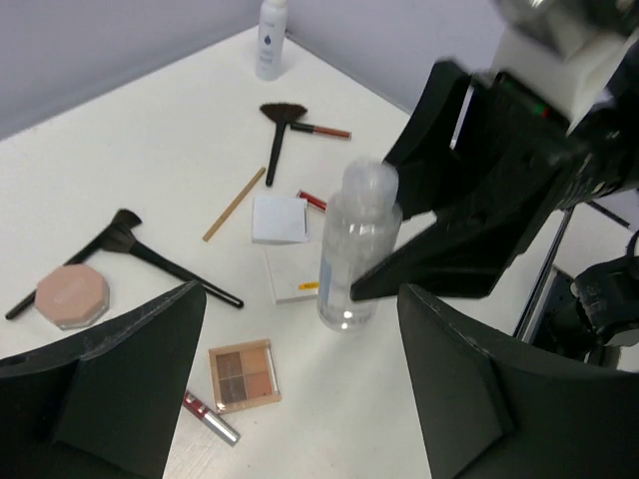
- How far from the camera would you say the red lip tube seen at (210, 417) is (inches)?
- It's about 15.1 in away.
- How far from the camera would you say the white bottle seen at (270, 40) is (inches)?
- It's about 25.3 in away.
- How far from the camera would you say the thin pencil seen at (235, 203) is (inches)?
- It's about 21.3 in away.
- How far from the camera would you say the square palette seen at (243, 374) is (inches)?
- It's about 16.4 in away.
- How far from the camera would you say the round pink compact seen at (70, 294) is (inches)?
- It's about 15.8 in away.
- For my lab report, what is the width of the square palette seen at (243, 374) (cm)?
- roughly 6.5 cm
